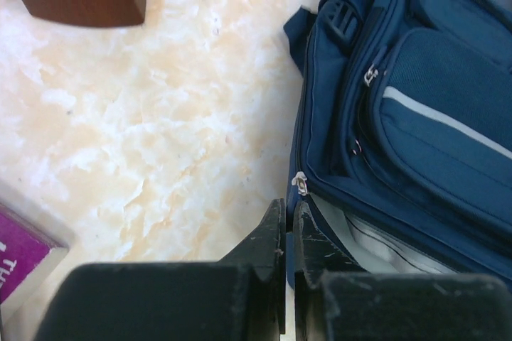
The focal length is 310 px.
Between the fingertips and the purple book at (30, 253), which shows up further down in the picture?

the purple book at (30, 253)

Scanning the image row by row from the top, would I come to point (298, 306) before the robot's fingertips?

no

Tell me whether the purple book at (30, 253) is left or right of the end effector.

left

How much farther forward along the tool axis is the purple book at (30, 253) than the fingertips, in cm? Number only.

0.5

